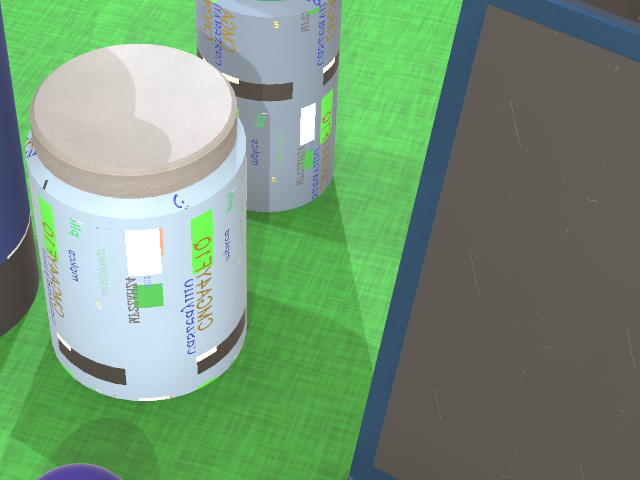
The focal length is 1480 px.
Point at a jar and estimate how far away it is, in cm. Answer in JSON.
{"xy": [140, 219], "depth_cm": 54.6}
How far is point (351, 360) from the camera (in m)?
0.646
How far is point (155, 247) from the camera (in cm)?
55.7
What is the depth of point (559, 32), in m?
0.469
